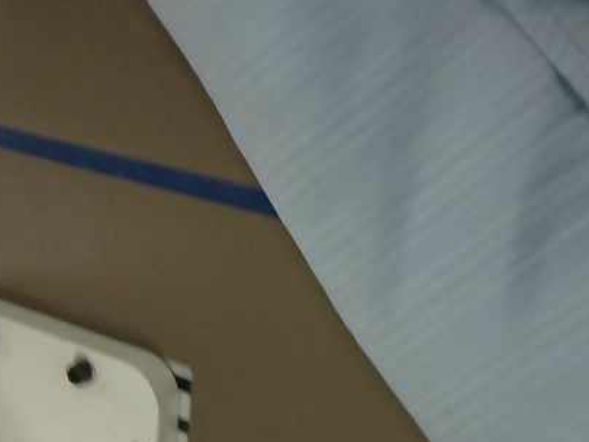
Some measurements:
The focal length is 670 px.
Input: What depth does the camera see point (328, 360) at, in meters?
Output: About 0.266 meters.
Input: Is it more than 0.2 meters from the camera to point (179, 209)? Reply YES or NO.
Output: YES.
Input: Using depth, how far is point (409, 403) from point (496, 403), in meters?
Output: About 0.033 meters.
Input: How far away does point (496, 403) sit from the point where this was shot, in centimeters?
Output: About 23.1 centimeters.
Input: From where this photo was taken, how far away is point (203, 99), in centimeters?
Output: About 27.3 centimeters.
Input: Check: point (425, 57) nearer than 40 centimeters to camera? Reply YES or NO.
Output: YES.
